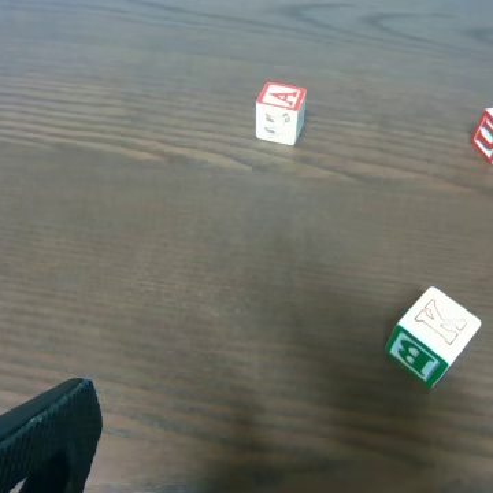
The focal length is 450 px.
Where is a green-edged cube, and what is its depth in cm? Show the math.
Position in the image: (433, 336)
Edges: (406, 366), (456, 302)
Size in the image = √((456 - 406)² + (366 - 302)²) = 81 px
Real size ≈ 3.9 cm
Depth = focal length · real size / size in the image = 450 · 3.9 / 81 = 21.7 cm
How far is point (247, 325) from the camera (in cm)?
23.3
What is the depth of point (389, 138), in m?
0.342
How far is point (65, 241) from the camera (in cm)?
25.7
